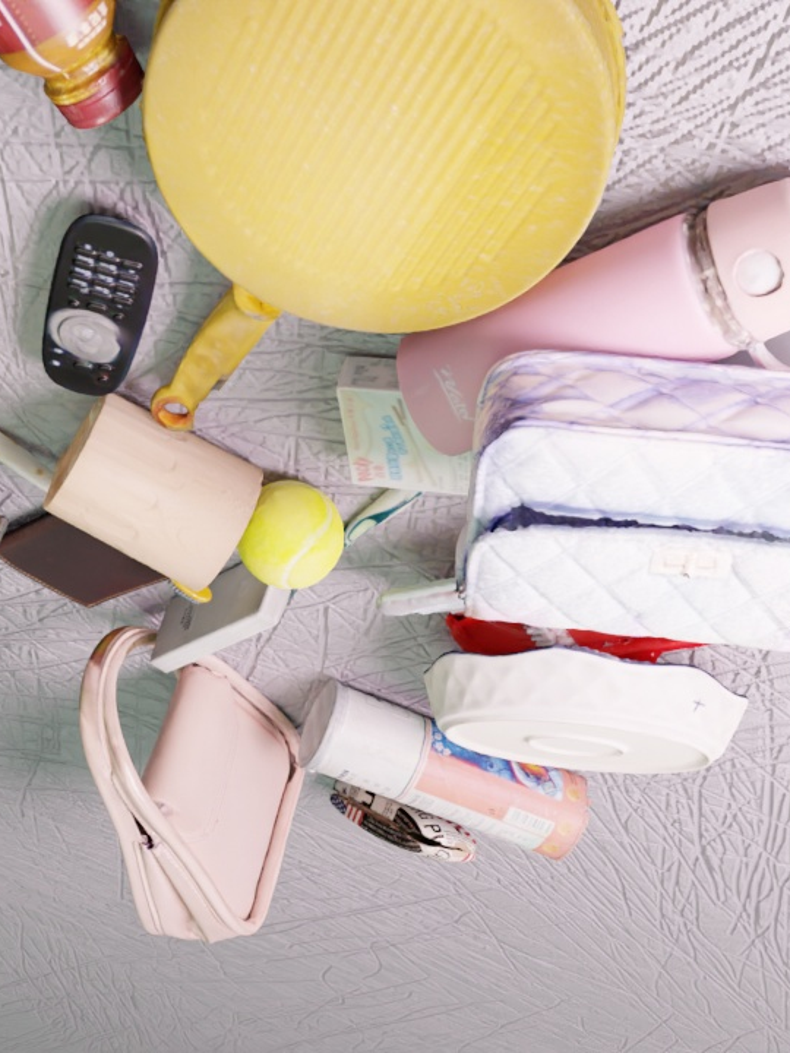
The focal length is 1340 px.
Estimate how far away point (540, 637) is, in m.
0.776
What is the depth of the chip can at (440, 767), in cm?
101.6
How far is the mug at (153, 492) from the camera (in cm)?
81.0
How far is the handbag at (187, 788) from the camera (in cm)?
99.1
